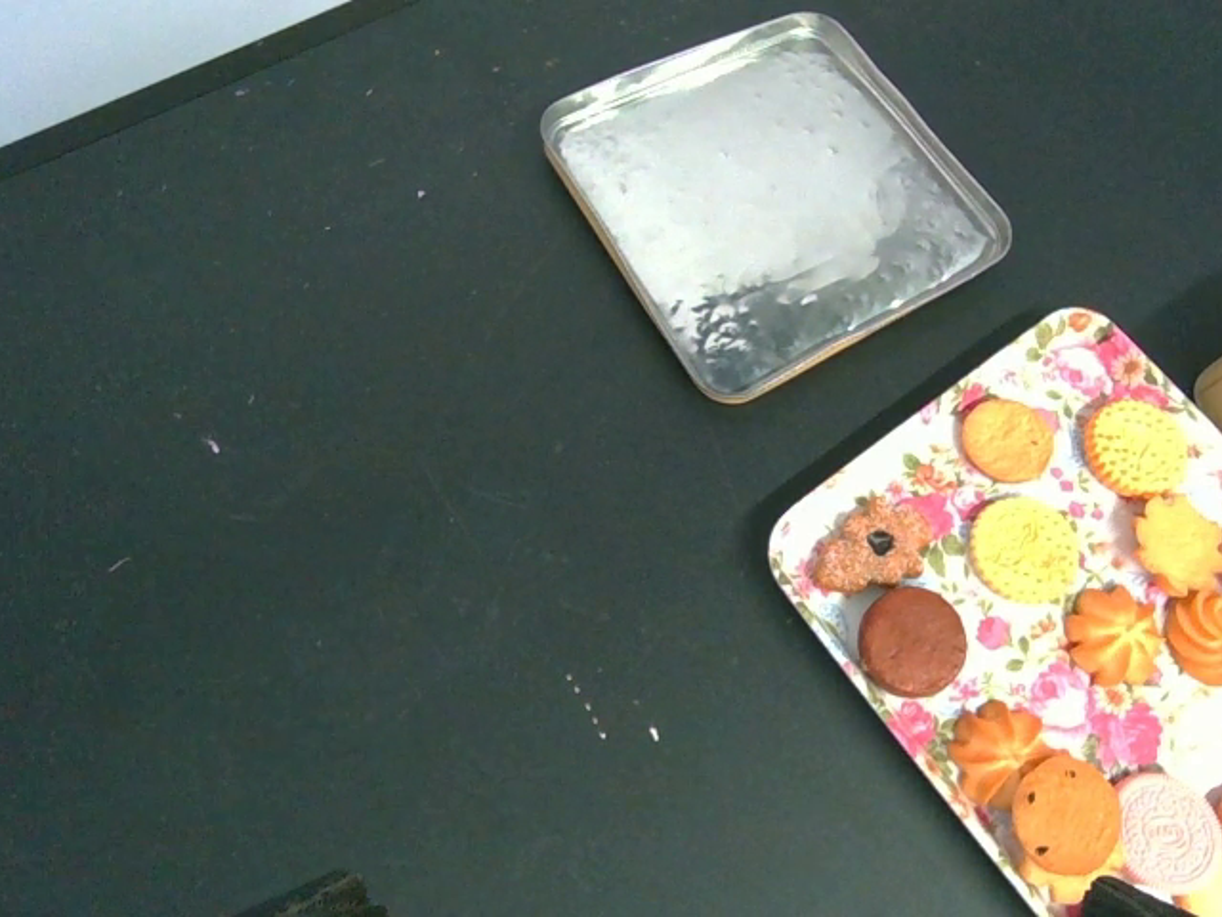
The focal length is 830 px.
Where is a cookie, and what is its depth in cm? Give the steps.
Location: (1131, 449)
Edges: (1083, 447), (1188, 447)
Span in the image = 1188 − 1083 = 105 px
True span ≈ 5.0 cm
Distance = focal length × true span / span in the image = 830 × 5.0 / 105 = 39.5 cm
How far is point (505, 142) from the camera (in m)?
0.42
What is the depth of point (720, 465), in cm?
37.4
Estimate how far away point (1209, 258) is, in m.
0.44
